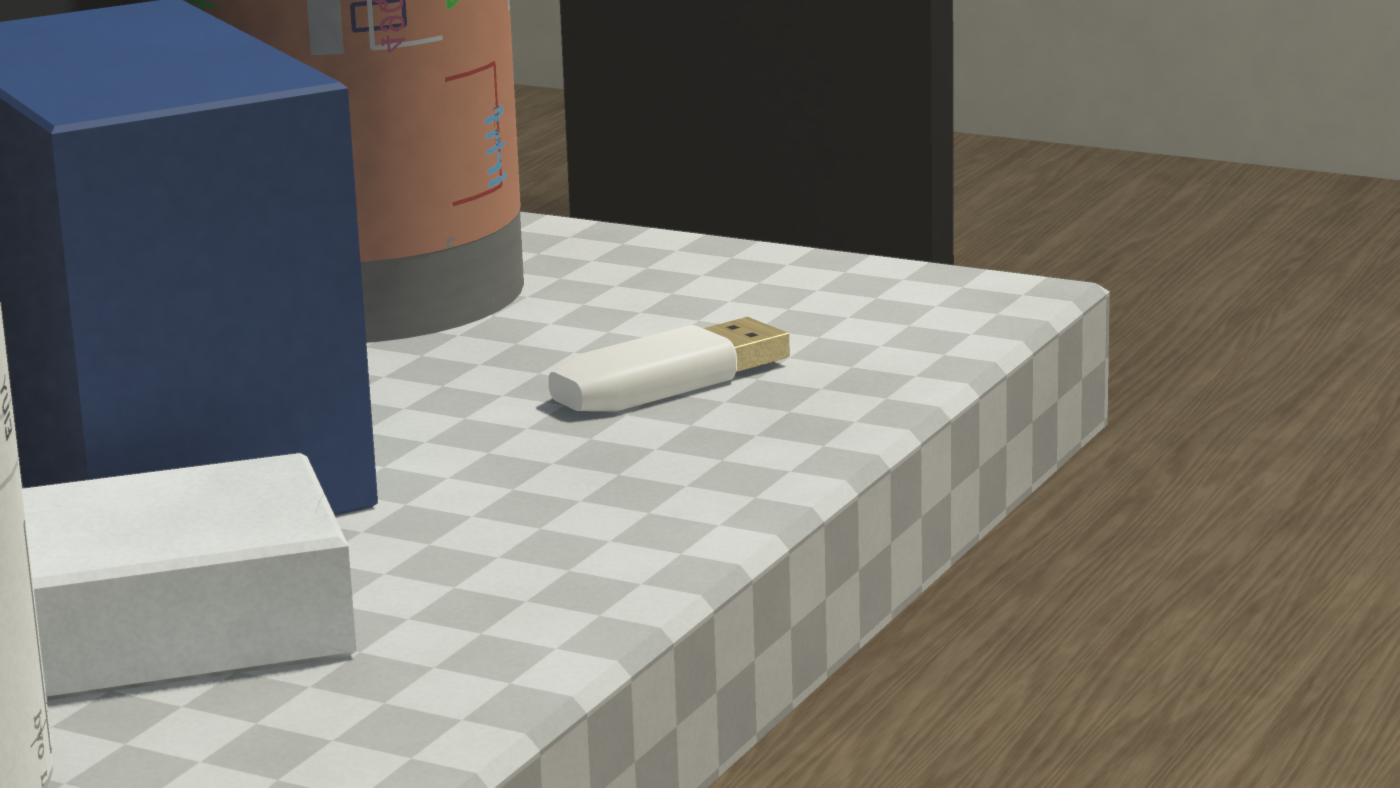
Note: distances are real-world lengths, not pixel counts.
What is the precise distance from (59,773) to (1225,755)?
1.844 meters

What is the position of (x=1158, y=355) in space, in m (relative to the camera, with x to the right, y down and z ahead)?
(0.455, -0.038, 2.964)

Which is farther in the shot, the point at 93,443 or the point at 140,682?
the point at 93,443

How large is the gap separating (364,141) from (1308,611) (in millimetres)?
1952

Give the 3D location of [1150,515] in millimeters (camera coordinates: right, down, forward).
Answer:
(389, 105, 2575)

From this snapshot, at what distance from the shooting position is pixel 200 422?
1.427 feet

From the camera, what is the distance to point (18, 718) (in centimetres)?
35.1

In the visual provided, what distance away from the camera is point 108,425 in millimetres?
428

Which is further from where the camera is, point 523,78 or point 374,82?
point 523,78

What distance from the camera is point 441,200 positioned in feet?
1.722

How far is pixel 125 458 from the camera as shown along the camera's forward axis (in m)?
0.431

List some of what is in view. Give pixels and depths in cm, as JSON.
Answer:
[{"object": "plug", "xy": [665, 364], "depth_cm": 49.2}]

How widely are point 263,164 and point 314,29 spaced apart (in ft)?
0.278

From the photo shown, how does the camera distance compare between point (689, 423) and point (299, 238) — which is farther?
point (689, 423)

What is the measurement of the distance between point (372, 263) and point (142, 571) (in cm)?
14.1

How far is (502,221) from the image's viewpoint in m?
0.539

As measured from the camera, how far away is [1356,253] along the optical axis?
3258mm

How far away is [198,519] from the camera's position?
1.327 ft
